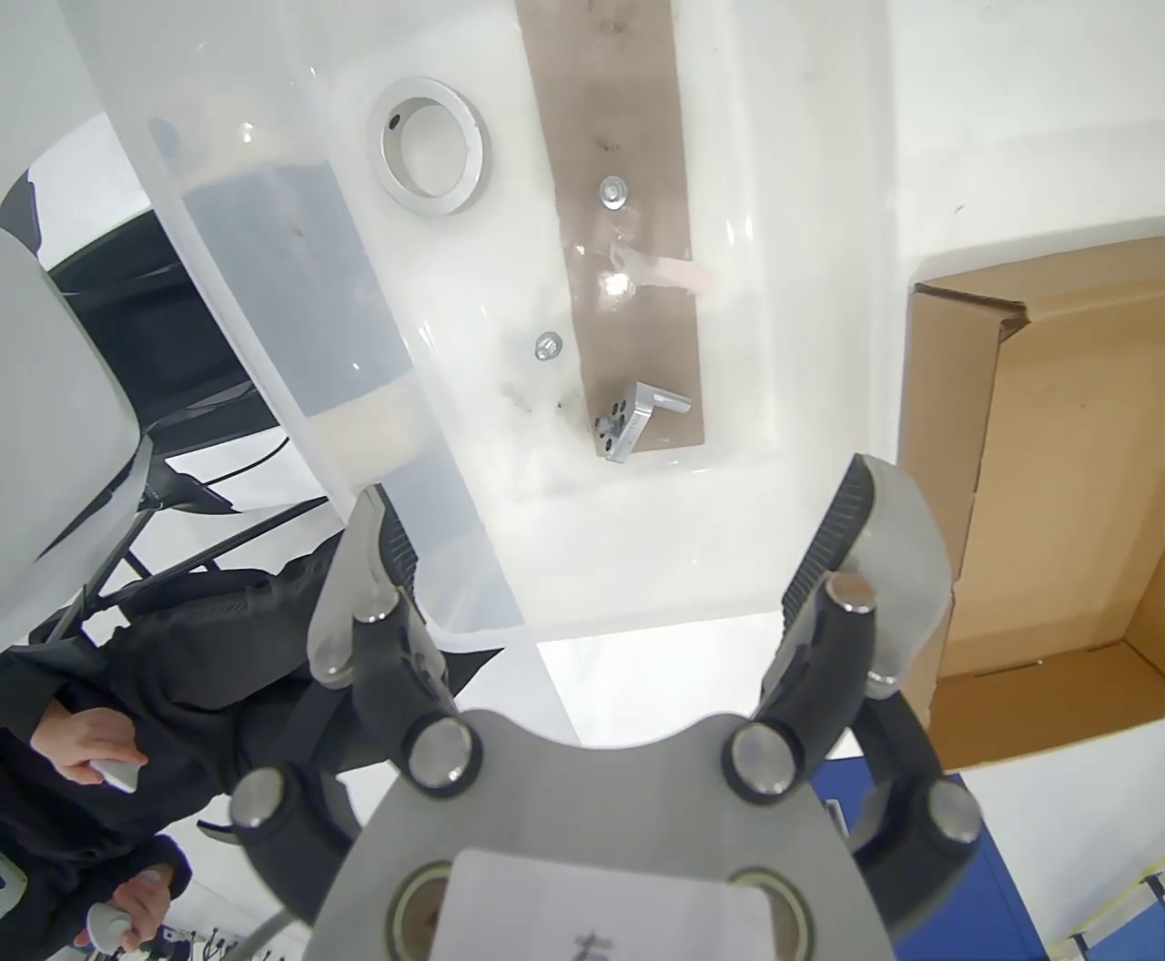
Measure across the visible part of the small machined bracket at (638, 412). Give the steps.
Real size ≈ 4.7 cm
Edges: (598, 445), (667, 390)
Apparent size = √((667 − 598)² + (445 − 390)²) = 88 px
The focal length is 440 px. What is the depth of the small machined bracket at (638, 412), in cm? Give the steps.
Depth = focal length × real size ÷ apparent size = 440 × 4.7 ÷ 88 = 23.5 cm
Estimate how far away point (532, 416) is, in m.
0.245
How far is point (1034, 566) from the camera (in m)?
0.281
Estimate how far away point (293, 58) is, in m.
0.163
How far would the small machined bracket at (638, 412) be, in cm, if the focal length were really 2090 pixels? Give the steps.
Depth = focal length × real size ÷ apparent size = 2090 × 4.7 ÷ 88 = 111.6 cm
